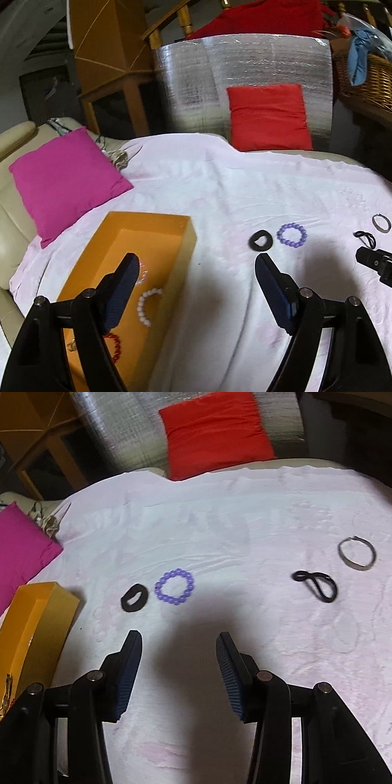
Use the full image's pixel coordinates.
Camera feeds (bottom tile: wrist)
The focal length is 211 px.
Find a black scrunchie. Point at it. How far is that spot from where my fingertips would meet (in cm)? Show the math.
Where the fingertips would meet: pixel (178, 638), depth ≈ 12.9 cm
Black scrunchie: pixel (133, 598), depth ≈ 32.0 cm
Forward = object depth - fingertip depth = 32.0 - 12.9 = 19.1 cm
Right of the fingertips ≈ -6.8 cm
Down from the fingertips ≈ -0.9 cm
Distance = sqrt(forward^2 + right^2 + down^2) = sqrt(19.1^2 + (-6.8)^2 + (-0.9)^2) = 20.3 cm
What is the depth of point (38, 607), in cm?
41.7
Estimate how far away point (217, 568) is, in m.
0.295
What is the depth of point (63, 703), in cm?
6.3
